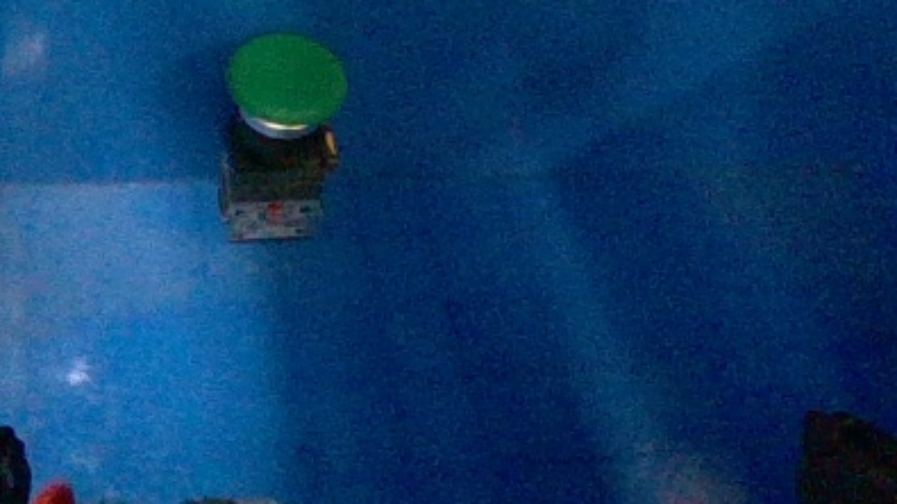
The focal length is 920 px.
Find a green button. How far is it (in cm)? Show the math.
Position in the image: (284, 78)
Edge pixels: (228, 80), (344, 80)
Apparent size = 344 - 228 = 116 px
Physical size ≈ 3.6 cm
Depth = focal length × physical size / apparent size = 920 × 3.6 / 116 = 28.6 cm
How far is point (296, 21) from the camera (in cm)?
29.5
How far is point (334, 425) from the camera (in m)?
0.305
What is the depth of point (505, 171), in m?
0.372
